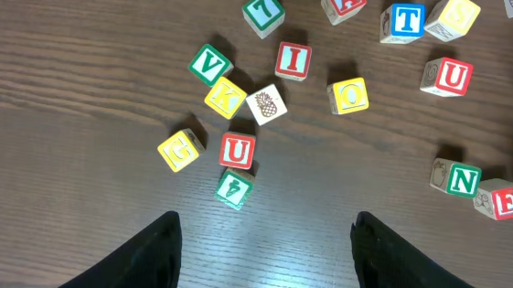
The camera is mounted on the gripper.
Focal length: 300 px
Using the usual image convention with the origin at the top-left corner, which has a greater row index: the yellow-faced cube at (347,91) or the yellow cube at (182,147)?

the yellow cube

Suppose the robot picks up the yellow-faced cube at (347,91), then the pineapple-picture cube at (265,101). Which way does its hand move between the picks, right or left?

left

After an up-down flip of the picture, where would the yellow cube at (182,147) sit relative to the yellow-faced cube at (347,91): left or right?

left

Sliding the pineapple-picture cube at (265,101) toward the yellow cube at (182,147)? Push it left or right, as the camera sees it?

left

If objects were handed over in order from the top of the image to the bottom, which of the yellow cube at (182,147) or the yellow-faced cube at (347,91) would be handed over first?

the yellow-faced cube

